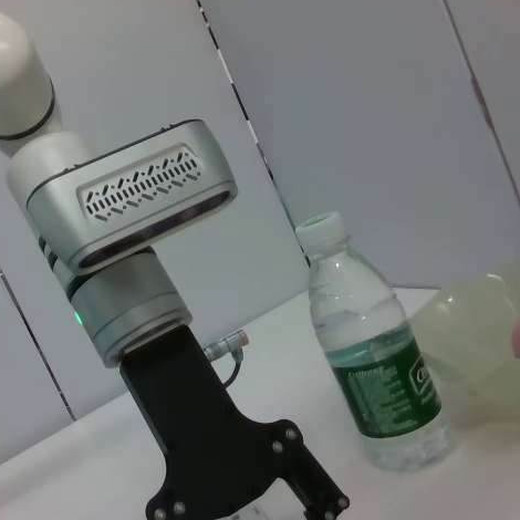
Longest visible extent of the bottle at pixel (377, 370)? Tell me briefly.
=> 7.1in.
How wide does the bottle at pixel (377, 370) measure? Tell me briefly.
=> Something like 2.3in.
